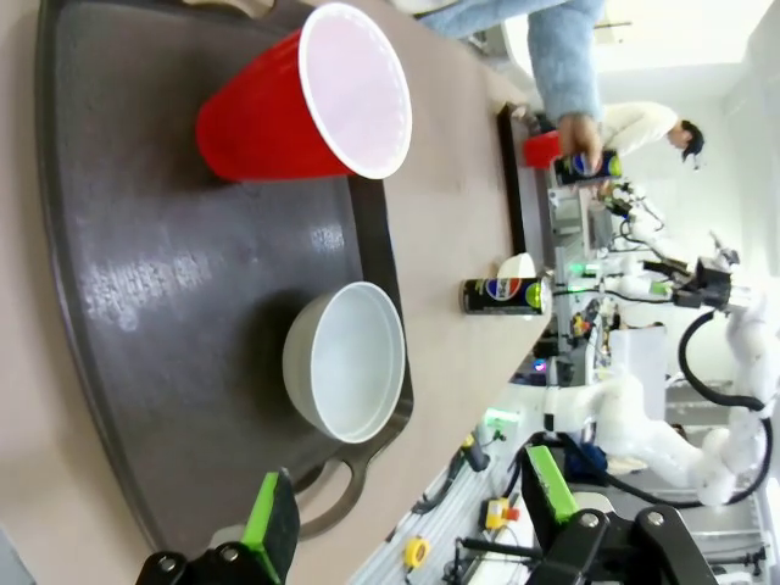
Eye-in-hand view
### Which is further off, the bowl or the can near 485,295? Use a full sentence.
For the bowl versus the can near 485,295, the deeper object is the can.

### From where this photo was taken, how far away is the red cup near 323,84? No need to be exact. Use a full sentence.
The z-distance from the camera to the red cup near 323,84 is 9 inches.

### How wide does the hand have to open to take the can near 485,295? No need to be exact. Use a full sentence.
A grasp on the can near 485,295 requires a jaw opening of about 2 inches.

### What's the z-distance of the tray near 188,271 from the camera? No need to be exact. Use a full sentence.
The tray near 188,271 sits 10 inches from the camera.

